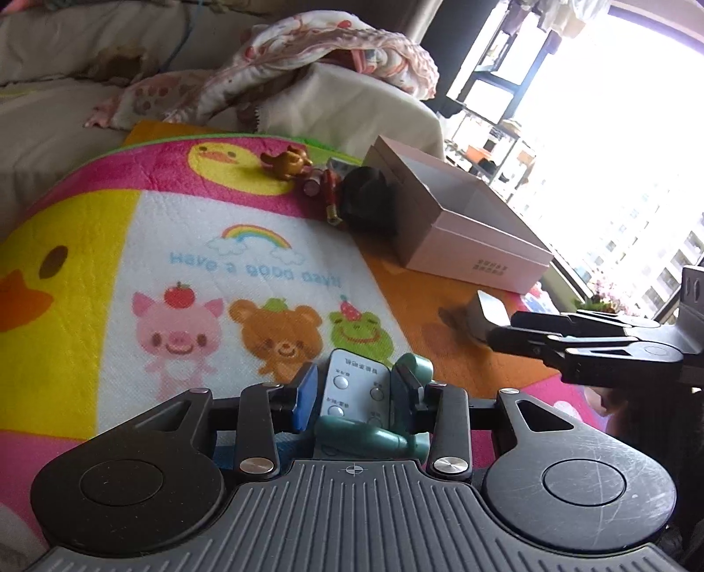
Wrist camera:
Is pixel (562, 183) nearer to the camera than pixel (192, 60), or the other way round? -> Pixel (192, 60), by the look of it.
Estimate the depth separation of pixel (166, 47) relative to pixel (507, 363). -> Depth difference is 401 mm.
Report the depth value at pixel (269, 229). -> Around 259 mm.
